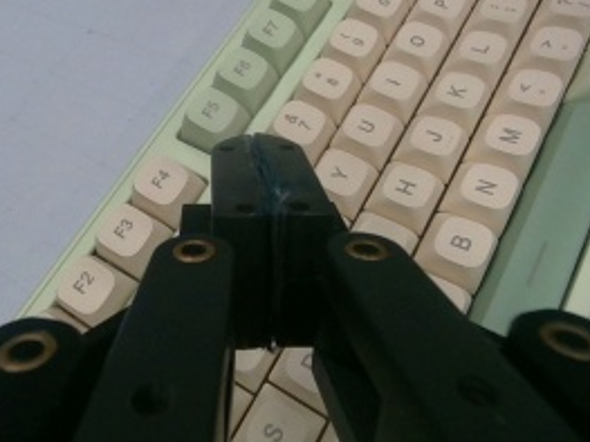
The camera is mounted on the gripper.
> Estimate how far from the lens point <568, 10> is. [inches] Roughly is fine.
7 inches.
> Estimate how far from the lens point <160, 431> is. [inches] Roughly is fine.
2 inches.
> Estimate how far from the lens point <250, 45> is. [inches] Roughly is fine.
7 inches.
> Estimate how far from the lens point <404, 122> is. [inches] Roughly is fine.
6 inches.
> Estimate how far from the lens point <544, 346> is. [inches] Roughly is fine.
3 inches.
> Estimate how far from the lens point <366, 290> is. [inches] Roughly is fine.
3 inches.
